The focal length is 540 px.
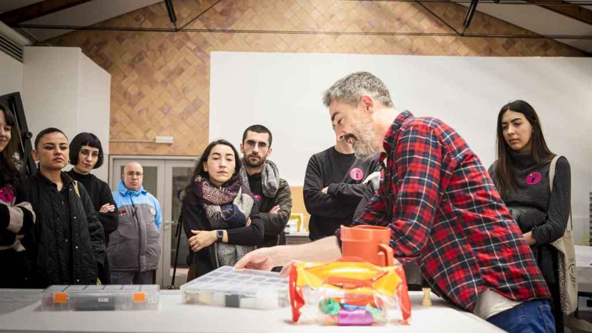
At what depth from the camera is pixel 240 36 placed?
7.61 m

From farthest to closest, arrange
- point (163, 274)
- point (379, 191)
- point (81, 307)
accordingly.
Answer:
point (163, 274)
point (379, 191)
point (81, 307)

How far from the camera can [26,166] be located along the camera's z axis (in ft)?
12.4

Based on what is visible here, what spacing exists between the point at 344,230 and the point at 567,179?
1.58 m

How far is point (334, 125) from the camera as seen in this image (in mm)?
1688

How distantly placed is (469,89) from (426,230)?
16.5 feet

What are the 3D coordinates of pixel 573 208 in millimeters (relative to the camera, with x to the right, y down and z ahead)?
(3071, 470, 5945)

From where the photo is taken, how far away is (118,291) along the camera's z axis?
1.14m

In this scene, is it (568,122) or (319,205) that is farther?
(568,122)

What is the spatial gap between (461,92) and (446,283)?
4.94m

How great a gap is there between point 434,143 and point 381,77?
4857 mm

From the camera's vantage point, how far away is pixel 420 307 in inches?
49.2

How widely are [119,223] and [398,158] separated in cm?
393

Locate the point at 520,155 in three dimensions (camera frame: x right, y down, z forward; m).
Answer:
(1.02, -0.05, 2.44)

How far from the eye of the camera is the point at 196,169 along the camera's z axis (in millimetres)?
2916

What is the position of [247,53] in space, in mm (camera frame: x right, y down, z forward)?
(-539, -1262, 6004)

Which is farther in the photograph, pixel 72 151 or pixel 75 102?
pixel 75 102

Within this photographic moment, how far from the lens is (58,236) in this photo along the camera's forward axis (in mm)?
2715

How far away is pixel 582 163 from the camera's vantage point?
19.4ft

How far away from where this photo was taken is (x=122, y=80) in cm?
749

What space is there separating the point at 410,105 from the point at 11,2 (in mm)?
4934

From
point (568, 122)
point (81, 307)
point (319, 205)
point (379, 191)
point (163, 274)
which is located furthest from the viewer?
point (163, 274)

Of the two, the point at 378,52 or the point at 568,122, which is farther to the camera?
the point at 378,52
